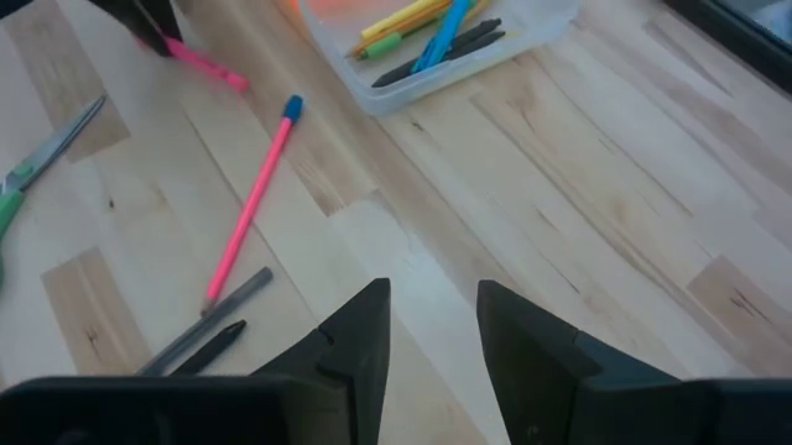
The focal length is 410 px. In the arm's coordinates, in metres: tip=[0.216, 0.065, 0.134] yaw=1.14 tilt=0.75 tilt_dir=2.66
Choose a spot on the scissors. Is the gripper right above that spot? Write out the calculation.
Scissors: pixel (26, 172)
Going straight down, the gripper lands at: (402, 350)
Offset right in the image ≈ -0.272 m
Offset up in the image ≈ 0.119 m
Image right, in the arm's axes = (cos(yaw), sin(yaw)) = (cos(1.14), sin(1.14)) = (0.418, 0.909)
Image up, in the arm's axes = (-sin(yaw), cos(yaw)) = (-0.909, 0.418)
Move = offset right * image right + offset up * image up = -0.272 * (0.418, 0.909) + 0.119 * (-0.909, 0.418) = (-0.222, -0.198) m
Goal = tip + move = (0.216, 0.065) + (-0.222, -0.198) = (-0.006, -0.133) m
Length of the move = sqrt((-0.222)^2 + (-0.198)^2) = 0.297 m
Lined up (within 0.02 m)? 0.297 >= 0.02, so no
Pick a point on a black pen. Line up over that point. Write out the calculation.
Black pen: pixel (220, 341)
Going straight down, the gripper lands at: (402, 350)
Offset right in the image ≈ -0.112 m
Offset up in the image ≈ 0.004 m
Image right, in the arm's axes = (cos(yaw), sin(yaw)) = (cos(1.14), sin(1.14)) = (0.418, 0.909)
Image up, in the arm's axes = (-sin(yaw), cos(yaw)) = (-0.909, 0.418)
Move = offset right * image right + offset up * image up = -0.112 * (0.418, 0.909) + 0.004 * (-0.909, 0.418) = (-0.050, -0.100) m
Goal = tip + move = (0.216, 0.065) + (-0.050, -0.100) = (0.166, -0.035) m
Length of the move = sqrt((-0.050)^2 + (-0.100)^2) = 0.112 m
Lined up before the move (within 0.02 m)? 0.112 >= 0.02, so no
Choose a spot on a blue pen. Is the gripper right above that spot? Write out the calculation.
Blue pen: pixel (438, 45)
Going straight down, the gripper lands at: (402, 350)
Offset right in the image ≈ 0.028 m
Offset up in the image ≈ 0.236 m
Image right, in the arm's axes = (cos(yaw), sin(yaw)) = (cos(1.14), sin(1.14)) = (0.418, 0.909)
Image up, in the arm's axes = (-sin(yaw), cos(yaw)) = (-0.909, 0.418)
Move = offset right * image right + offset up * image up = 0.028 * (0.418, 0.909) + 0.236 * (-0.909, 0.418) = (-0.203, 0.124) m
Goal = tip + move = (0.216, 0.065) + (-0.203, 0.124) = (0.013, 0.189) m
Length of the move = sqrt((-0.203)^2 + 0.124^2) = 0.238 m
Lined up (within 0.02 m)? 0.238 >= 0.02, so no
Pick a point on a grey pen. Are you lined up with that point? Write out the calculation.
Grey pen: pixel (240, 296)
Going straight down, the gripper lands at: (402, 350)
Offset right in the image ≈ -0.105 m
Offset up in the image ≈ 0.033 m
Image right, in the arm's axes = (cos(yaw), sin(yaw)) = (cos(1.14), sin(1.14)) = (0.418, 0.909)
Image up, in the arm's axes = (-sin(yaw), cos(yaw)) = (-0.909, 0.418)
Move = offset right * image right + offset up * image up = -0.105 * (0.418, 0.909) + 0.033 * (-0.909, 0.418) = (-0.074, -0.082) m
Goal = tip + move = (0.216, 0.065) + (-0.074, -0.082) = (0.142, -0.017) m
Length of the move = sqrt((-0.074)^2 + (-0.082)^2) = 0.110 m
Lined up (within 0.02 m)? 0.110 >= 0.02, so no
